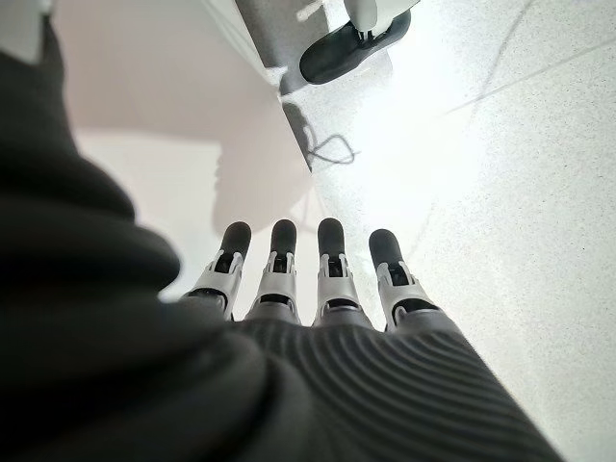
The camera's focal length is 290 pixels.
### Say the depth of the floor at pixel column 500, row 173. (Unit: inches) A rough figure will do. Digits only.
19

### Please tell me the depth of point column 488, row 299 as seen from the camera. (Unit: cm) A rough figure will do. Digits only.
54

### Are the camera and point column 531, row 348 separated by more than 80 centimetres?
no

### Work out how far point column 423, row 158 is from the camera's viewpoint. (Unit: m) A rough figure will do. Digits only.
0.51

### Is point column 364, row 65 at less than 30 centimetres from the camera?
no

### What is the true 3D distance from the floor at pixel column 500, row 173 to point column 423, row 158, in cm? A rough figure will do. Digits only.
13

